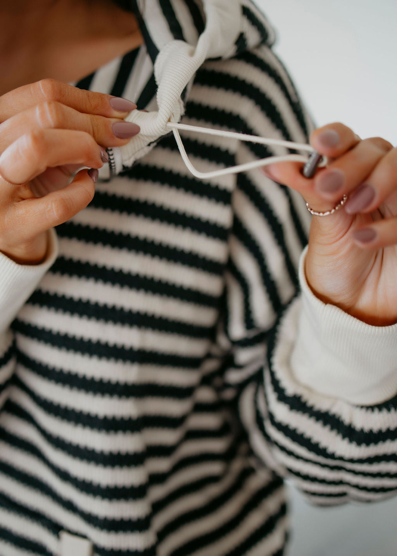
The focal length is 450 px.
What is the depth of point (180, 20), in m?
0.287
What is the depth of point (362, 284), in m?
0.259
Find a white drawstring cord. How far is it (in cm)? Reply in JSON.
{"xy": [241, 138], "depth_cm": 21.0}
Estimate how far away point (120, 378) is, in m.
0.310
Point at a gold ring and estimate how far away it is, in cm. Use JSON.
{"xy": [328, 211], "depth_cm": 22.4}
